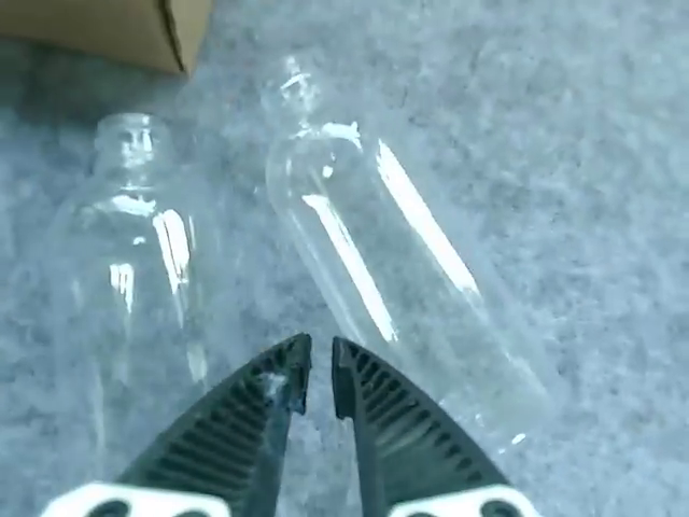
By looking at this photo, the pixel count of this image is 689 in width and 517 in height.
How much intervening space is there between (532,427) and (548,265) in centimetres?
5.0

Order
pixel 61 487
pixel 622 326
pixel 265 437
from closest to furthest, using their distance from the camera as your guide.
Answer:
pixel 265 437 → pixel 61 487 → pixel 622 326

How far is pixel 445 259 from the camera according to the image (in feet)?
0.498

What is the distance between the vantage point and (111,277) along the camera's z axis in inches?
5.43

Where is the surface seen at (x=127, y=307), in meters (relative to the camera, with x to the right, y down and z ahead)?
(-0.064, 0.014, 0.137)

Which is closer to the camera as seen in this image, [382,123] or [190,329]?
[190,329]

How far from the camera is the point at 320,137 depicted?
0.508 feet

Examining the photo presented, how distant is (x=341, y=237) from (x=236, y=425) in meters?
0.071

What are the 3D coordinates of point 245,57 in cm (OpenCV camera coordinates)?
(-3.6, -6.5, 15.7)

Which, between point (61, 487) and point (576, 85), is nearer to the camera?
point (61, 487)

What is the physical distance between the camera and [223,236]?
0.474 ft

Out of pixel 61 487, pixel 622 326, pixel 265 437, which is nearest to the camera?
pixel 265 437

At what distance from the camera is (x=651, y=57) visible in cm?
17.6

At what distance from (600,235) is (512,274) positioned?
0.033 meters

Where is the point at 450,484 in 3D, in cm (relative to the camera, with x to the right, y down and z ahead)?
(1.5, 3.7, 8.0)

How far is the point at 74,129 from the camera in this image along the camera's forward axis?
14.5 centimetres

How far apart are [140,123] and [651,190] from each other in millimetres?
168

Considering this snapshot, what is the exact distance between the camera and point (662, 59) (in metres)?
0.177

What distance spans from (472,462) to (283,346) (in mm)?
51

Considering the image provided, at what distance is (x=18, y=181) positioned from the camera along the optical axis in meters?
0.140

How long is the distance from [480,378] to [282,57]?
0.392ft

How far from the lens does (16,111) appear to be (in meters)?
0.144
